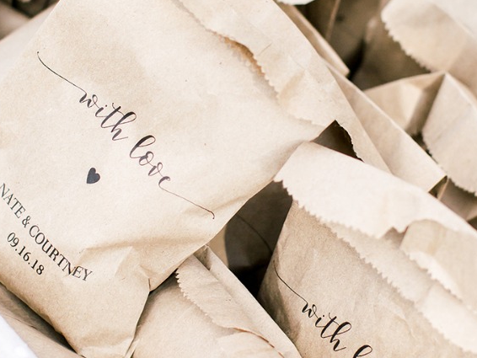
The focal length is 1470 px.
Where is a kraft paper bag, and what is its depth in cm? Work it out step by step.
Position in the image: (123, 142)
Edges: (13, 286), (225, 6)
Apparent size = sqrt((225 - 13)**2 + (286 - 6)**2) = 351 px
Real size ~ 15.0 cm
Distance = focal length * real size / apparent size = 1470 * 15.0 / 351 = 62.8 cm
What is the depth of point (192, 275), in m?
0.642
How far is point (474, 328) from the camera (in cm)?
56.7
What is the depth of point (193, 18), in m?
0.620
